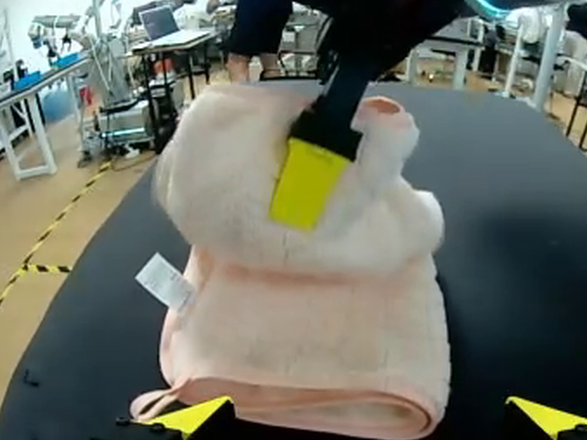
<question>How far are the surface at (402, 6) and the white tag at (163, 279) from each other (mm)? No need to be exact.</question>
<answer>207</answer>
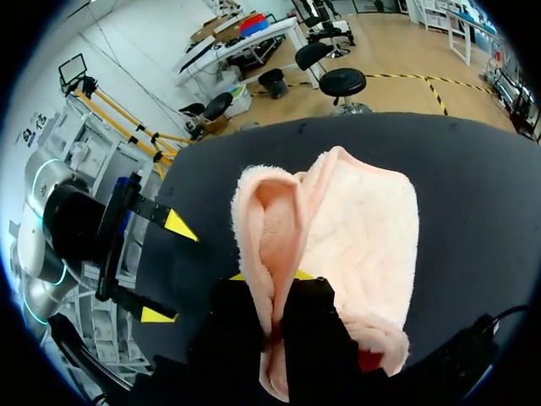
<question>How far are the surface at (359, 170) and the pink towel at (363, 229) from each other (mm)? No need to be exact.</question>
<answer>72</answer>
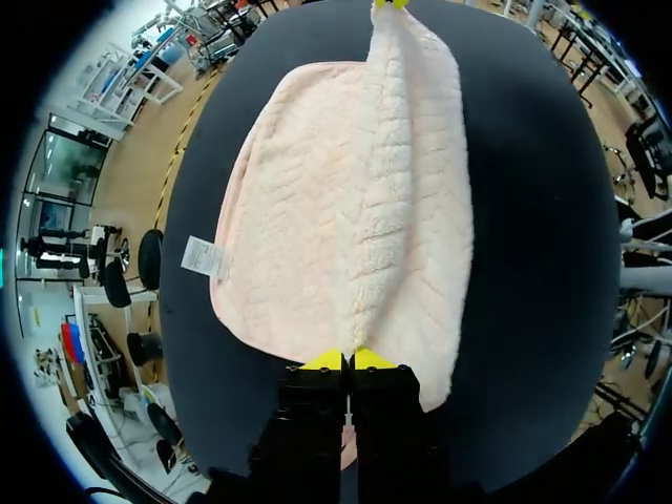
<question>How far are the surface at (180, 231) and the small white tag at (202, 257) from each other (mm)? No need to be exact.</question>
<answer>111</answer>
